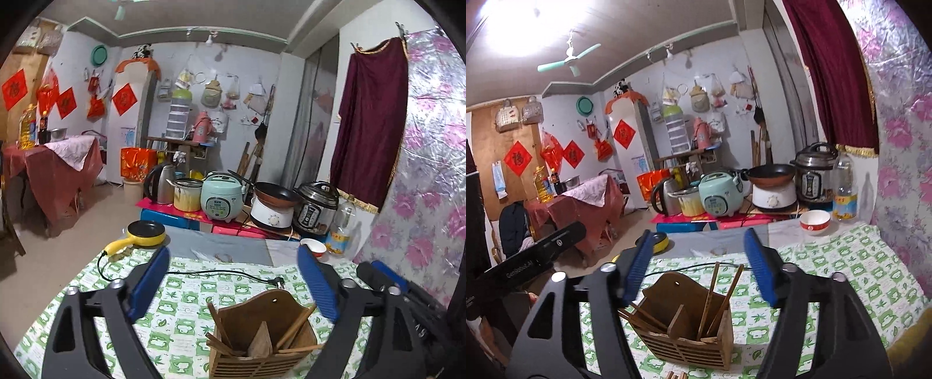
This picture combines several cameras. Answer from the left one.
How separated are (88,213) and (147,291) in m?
1.933

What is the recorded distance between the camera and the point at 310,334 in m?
0.193

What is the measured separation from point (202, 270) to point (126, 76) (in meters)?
2.475

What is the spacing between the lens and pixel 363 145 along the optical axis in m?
0.748

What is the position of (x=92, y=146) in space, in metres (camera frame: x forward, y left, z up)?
(1.259, 1.345, 0.497)

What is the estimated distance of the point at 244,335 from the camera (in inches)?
8.66

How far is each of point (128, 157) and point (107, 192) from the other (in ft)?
2.284

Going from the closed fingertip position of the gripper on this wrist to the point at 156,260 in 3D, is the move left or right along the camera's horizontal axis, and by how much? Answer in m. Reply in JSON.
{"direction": "left", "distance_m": 0.050}

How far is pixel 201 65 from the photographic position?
6.214 ft

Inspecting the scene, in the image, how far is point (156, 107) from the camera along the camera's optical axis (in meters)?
2.074

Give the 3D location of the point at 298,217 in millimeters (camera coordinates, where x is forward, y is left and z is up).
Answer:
(898, -340, -96)

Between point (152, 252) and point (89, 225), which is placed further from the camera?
point (89, 225)

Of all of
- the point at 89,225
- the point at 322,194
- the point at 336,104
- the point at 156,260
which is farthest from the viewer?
the point at 89,225

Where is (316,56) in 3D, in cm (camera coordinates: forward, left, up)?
(149.6, -100.3, 172.1)

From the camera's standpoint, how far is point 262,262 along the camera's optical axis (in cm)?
62.2

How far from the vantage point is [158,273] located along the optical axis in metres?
0.101

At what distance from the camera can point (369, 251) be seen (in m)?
0.599

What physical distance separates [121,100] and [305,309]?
2.604 metres

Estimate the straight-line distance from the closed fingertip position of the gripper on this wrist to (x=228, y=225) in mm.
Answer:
754

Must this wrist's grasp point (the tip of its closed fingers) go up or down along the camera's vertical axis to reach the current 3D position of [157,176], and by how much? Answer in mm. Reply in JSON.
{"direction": "up", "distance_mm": 158}

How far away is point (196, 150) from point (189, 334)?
195.2 cm

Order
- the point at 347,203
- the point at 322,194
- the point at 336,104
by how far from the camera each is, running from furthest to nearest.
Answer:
1. the point at 336,104
2. the point at 322,194
3. the point at 347,203

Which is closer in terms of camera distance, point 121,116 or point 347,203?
point 347,203

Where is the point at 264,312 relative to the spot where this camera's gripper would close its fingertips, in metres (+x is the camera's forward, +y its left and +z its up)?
(0.084, -0.044, -0.127)

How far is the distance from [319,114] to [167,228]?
2.292 metres

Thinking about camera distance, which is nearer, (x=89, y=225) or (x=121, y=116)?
(x=89, y=225)

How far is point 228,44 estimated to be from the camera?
1782 millimetres
